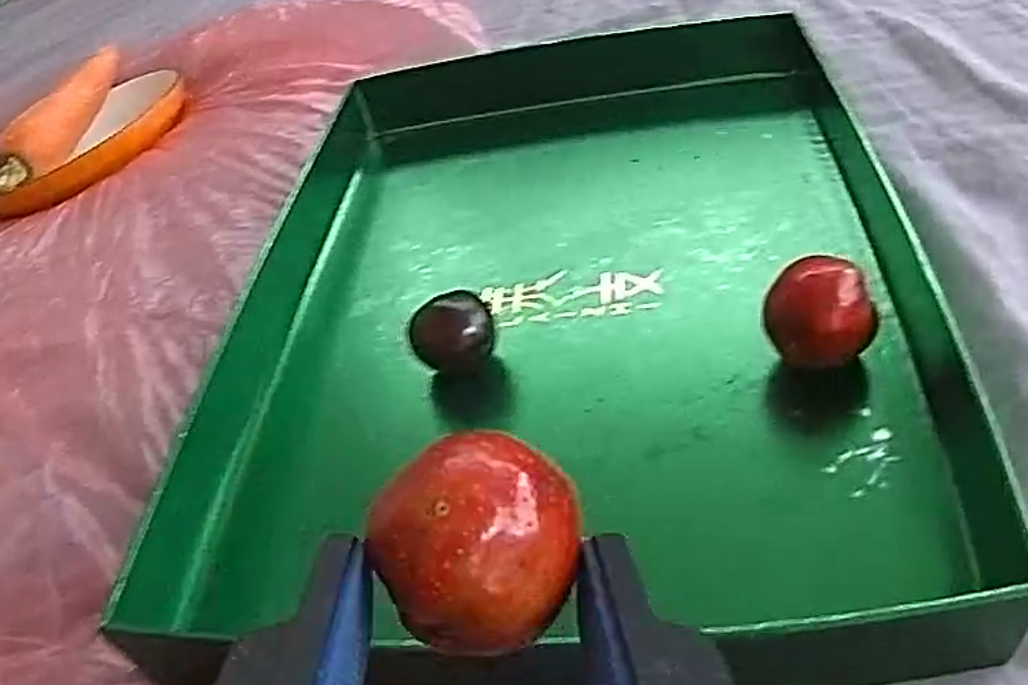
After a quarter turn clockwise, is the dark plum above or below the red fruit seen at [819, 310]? above
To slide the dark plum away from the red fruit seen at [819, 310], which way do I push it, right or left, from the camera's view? left
